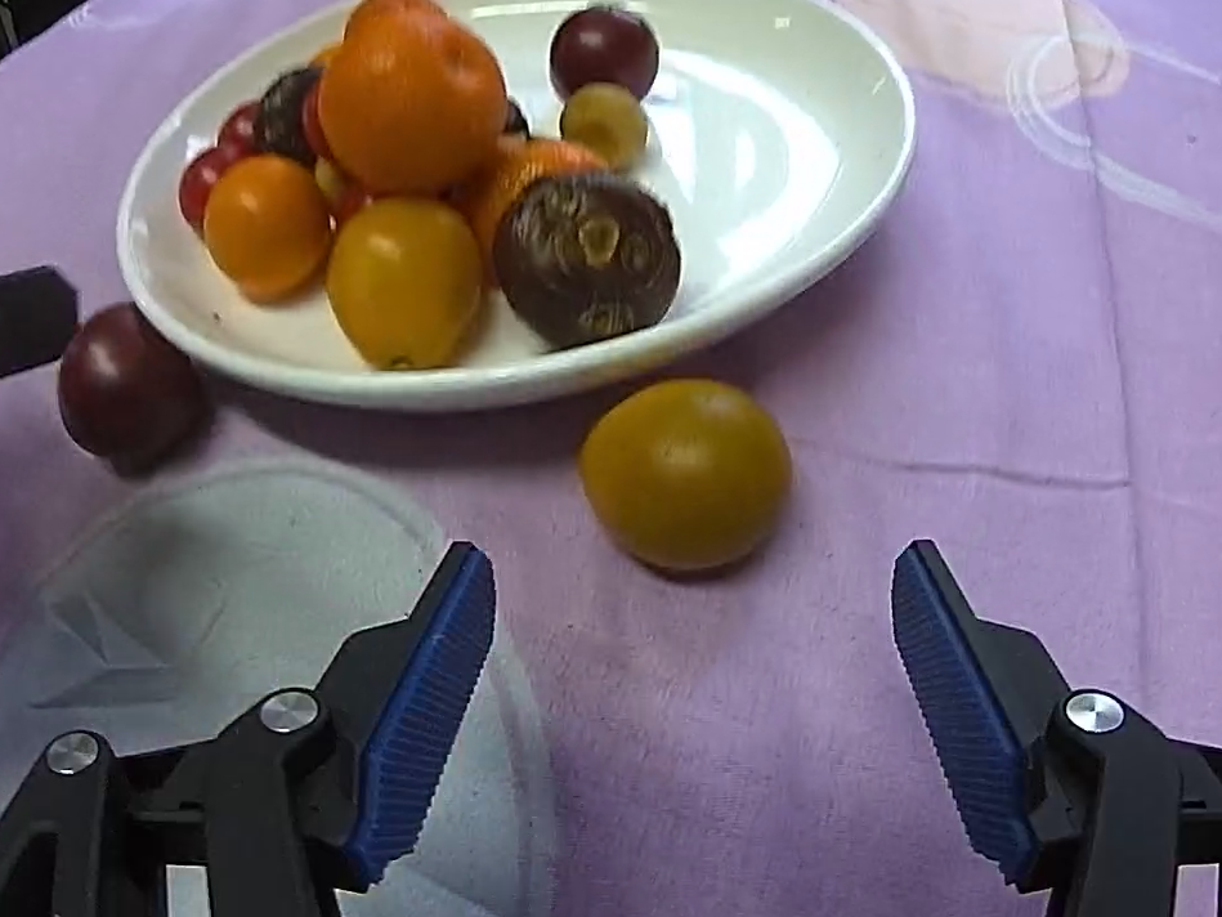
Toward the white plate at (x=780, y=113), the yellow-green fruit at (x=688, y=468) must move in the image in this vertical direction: up.
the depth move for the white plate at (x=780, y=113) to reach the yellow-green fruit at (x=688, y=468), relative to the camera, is closer
